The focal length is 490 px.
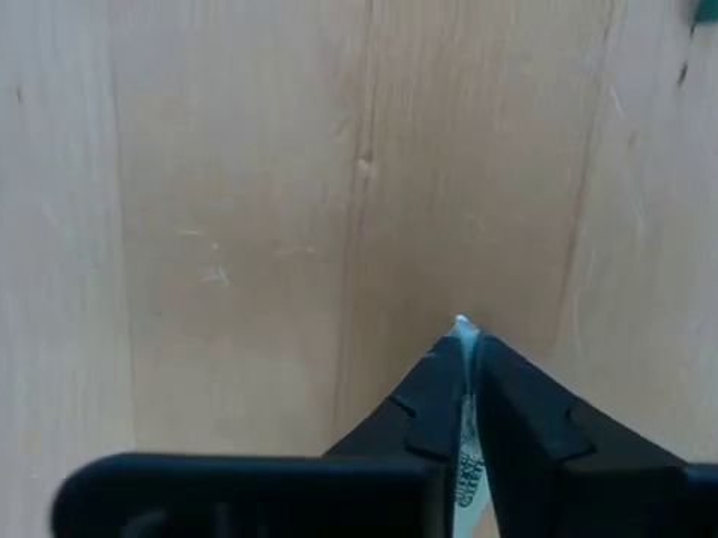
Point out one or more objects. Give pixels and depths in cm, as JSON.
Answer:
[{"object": "sachet", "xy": [470, 467], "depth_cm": 9.5}]

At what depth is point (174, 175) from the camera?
0.086 metres

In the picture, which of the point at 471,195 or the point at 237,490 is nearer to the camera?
the point at 237,490

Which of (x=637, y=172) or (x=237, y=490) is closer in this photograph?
(x=237, y=490)

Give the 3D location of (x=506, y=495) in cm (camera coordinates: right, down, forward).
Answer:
(2.3, 3.6, 7.3)

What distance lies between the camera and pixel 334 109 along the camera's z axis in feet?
0.267

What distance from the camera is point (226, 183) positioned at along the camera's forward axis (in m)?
0.086

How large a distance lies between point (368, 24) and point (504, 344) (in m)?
0.062

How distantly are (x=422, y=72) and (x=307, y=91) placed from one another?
19mm

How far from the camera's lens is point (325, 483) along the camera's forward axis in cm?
3.4

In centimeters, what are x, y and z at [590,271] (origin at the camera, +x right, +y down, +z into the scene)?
(4.3, 0.0, 8.6)

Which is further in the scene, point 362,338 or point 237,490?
point 362,338

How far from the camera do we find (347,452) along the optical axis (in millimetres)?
58

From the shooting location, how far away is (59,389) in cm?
9.9

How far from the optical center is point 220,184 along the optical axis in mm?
86

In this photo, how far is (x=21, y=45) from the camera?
3.21 inches

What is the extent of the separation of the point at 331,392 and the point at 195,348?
27 mm

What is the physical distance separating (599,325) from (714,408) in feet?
0.109
